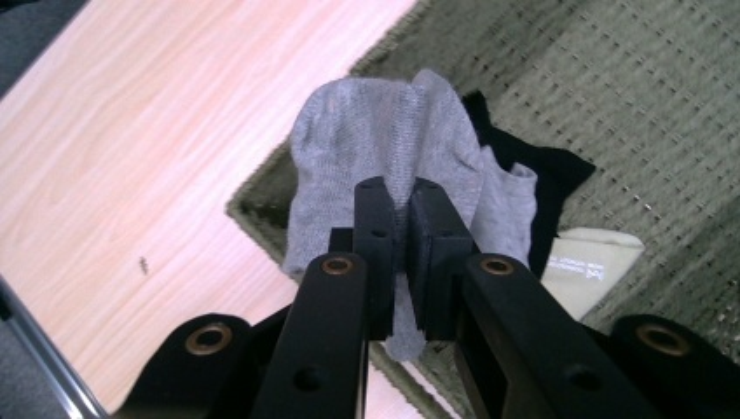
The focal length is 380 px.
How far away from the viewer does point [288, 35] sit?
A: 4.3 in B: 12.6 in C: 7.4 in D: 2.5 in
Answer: B: 12.6 in
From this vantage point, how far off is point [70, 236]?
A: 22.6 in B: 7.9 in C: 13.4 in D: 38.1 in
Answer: C: 13.4 in
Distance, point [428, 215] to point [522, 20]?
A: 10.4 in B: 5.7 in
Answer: A: 10.4 in
